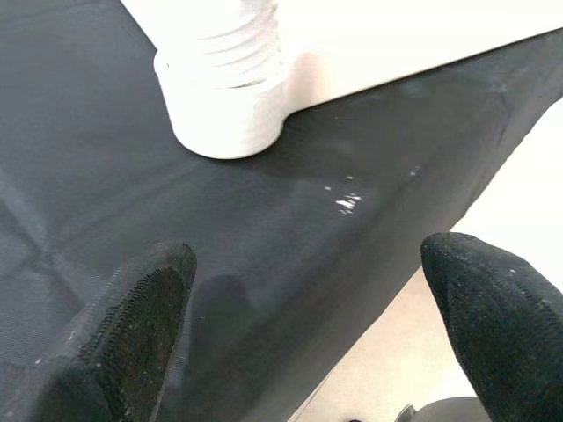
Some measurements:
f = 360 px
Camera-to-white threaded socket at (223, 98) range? The distance between the camera and the white threaded socket at (223, 98) comes out to 14.4 cm.
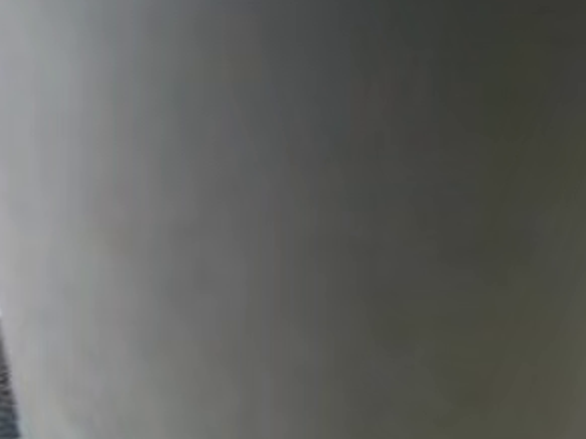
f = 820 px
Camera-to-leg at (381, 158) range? The distance between the camera and the leg at (381, 158) comes out to 4.6 cm.
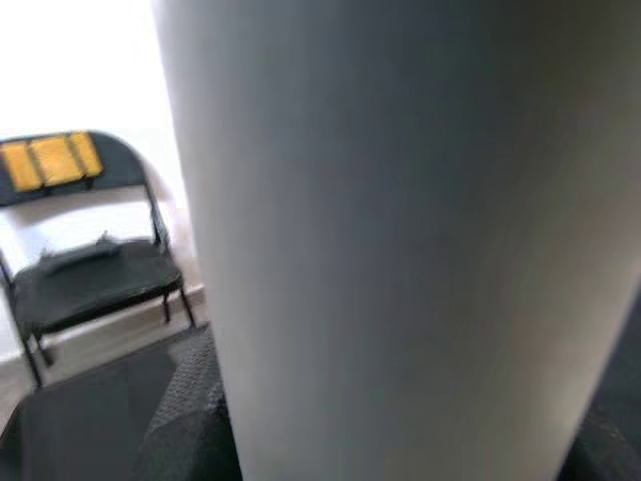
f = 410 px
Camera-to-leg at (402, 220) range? The distance between the camera and the leg at (402, 220) comes out to 4.4 cm.
